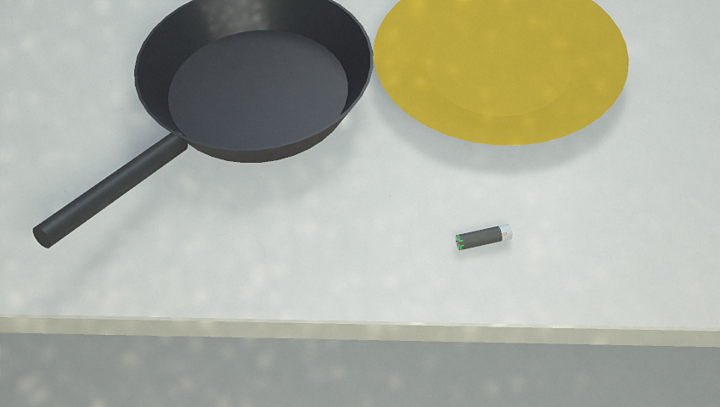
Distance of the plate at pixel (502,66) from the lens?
~1.092 m

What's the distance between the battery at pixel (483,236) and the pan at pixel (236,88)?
~0.315 m

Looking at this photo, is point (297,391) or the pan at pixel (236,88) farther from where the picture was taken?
point (297,391)

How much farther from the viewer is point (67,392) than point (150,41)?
~0.484 m

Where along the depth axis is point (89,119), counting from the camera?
~1.065 m

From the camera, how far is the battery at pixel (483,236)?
~0.942 m

